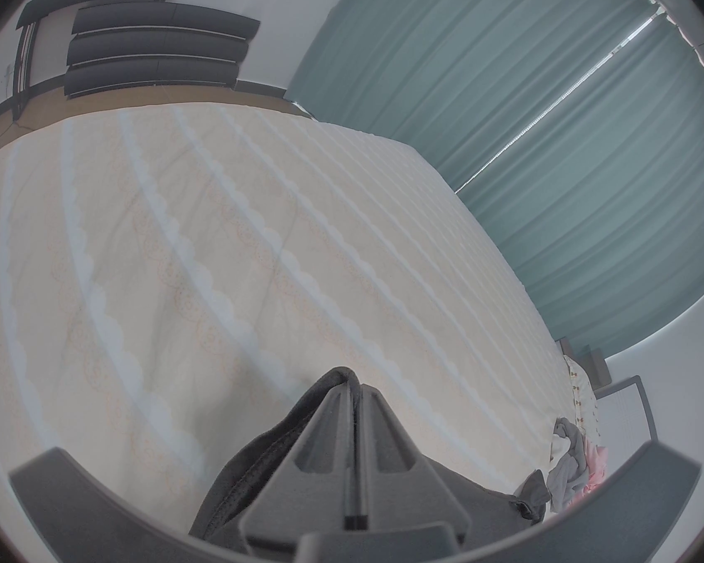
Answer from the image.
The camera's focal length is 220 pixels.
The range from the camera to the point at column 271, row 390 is 13.2 cm.
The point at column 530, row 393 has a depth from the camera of 37.5 cm.
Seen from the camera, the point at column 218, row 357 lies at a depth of 12.3 cm.
